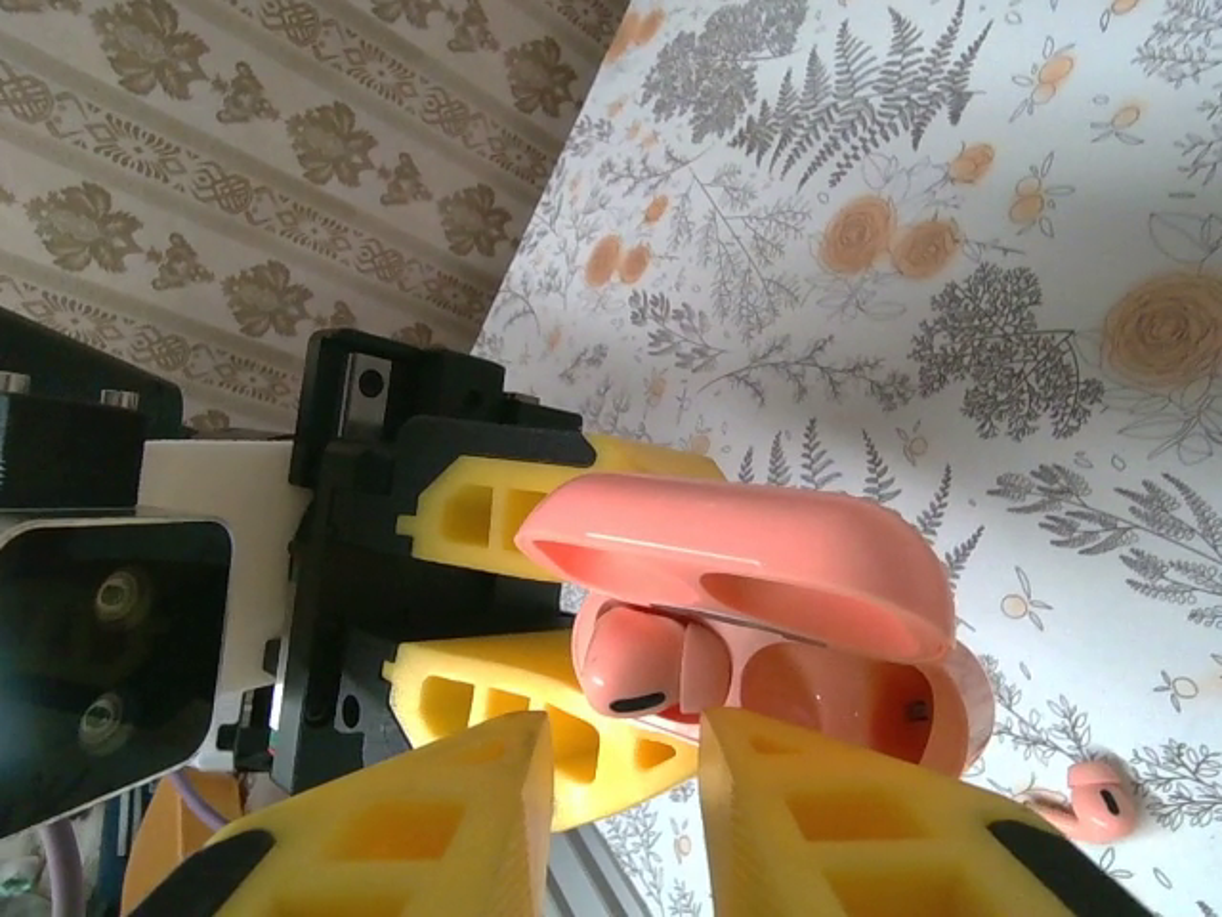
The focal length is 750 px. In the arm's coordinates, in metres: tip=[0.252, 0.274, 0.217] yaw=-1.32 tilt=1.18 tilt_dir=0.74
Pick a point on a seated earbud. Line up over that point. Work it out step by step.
Seated earbud: at (642, 669)
Going straight down, the gripper lands at: (1160, 802)
Error right in the image ≈ -0.003 m
Error up in the image ≈ 0.010 m
Image right, in the arm's axes = (cos(yaw), sin(yaw)) = (cos(-1.32), sin(-1.32)) = (0.248, -0.969)
Image up, in the arm's axes = (-sin(yaw), cos(yaw)) = (0.969, 0.248)
Move = error right × image right + error up × image up = -0.003 × (0.248, -0.969) + 0.010 × (0.969, 0.248) = (0.009, 0.005) m
Goal = tip + move = (0.252, 0.274) + (0.009, 0.005) = (0.261, 0.279) m
Length of the move = √(0.009² + 0.005²) = 0.010 m
Lined up before the move (within 0.02 m)? 0.010 < 0.02, so yes
